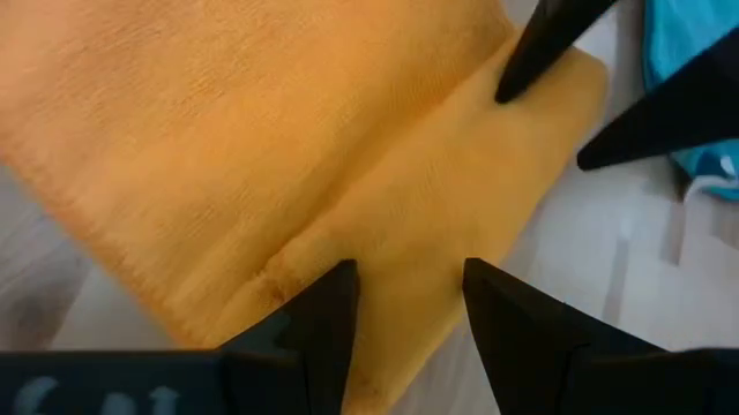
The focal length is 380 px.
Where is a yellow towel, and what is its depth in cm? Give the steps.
Position in the image: (252, 140)
Endpoints: (47, 206), (534, 206)
Span in the image = 534 - 47 = 487 px
True span ≈ 14.6 cm
Depth = focal length · true span / span in the image = 380 · 14.6 / 487 = 11.4 cm
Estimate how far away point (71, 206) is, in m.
0.089
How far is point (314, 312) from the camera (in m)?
0.071
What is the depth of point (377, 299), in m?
0.110
